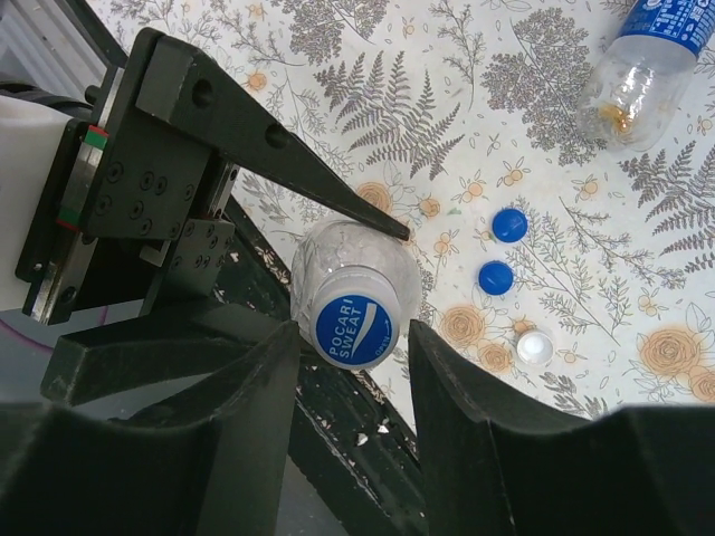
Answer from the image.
Q: To make the bottle seen at 355,293 as far from the camera as the blue cap seen at 509,226, which way would the bottle seen at 355,293 need to move, toward the camera or away from the camera?
A: away from the camera
Q: Is it true that the blue cap seen at 509,226 is closer to the camera than the bottle seen at 355,293?
A: no
Q: A vertical line sweeps across the photo from left to right. Which does it reach last, the bottle seen at 355,293 or the blue cap seen at 509,226?
A: the blue cap
